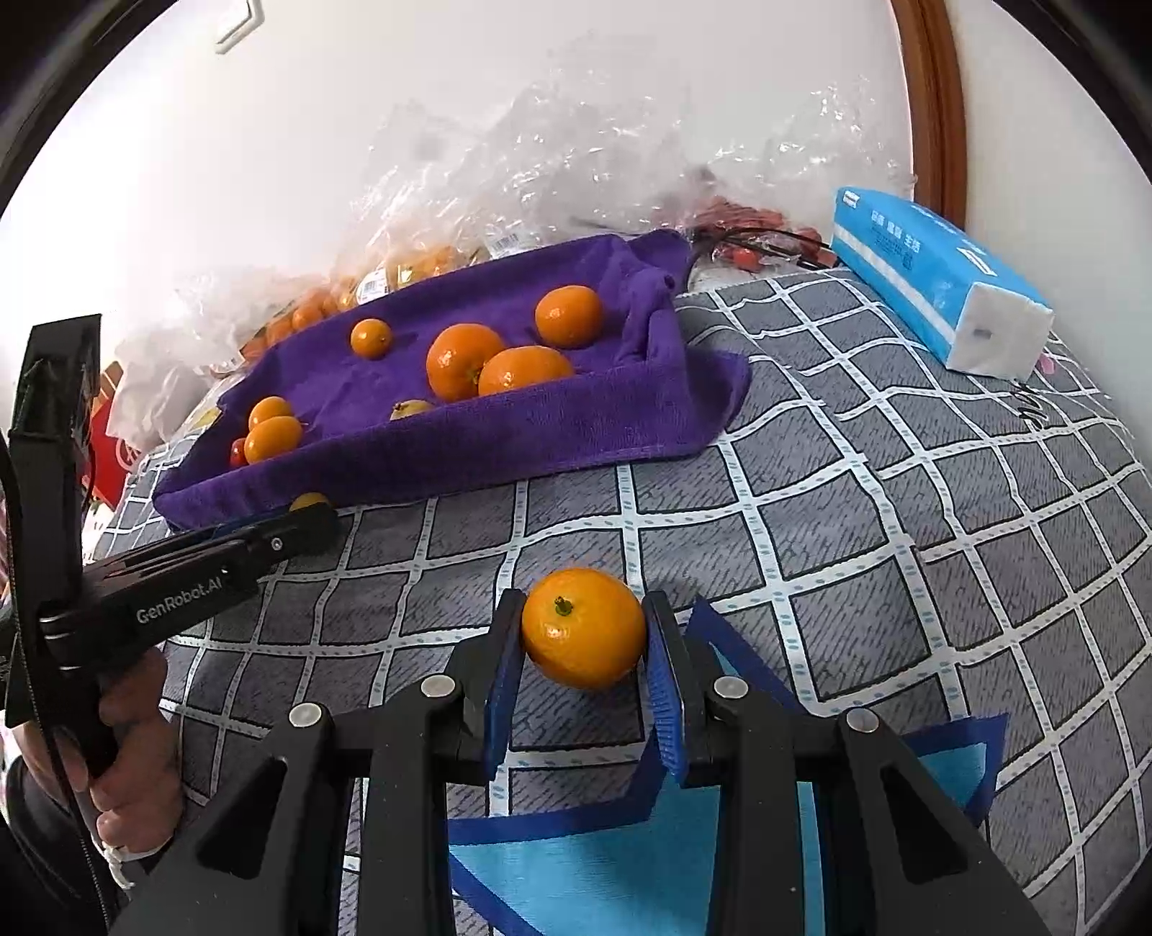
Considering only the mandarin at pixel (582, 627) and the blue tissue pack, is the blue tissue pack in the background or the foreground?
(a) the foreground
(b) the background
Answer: b
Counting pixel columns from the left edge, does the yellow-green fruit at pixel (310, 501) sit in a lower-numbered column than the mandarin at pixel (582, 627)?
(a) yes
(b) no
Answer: a
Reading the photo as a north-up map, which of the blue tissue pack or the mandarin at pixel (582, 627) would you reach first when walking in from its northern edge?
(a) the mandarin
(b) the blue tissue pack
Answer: b
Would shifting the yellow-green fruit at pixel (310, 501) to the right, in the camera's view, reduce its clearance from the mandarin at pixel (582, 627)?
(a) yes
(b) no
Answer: a
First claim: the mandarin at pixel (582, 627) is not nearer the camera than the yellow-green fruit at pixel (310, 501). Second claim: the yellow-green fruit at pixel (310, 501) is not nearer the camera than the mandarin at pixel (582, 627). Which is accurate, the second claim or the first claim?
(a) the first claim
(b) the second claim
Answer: b
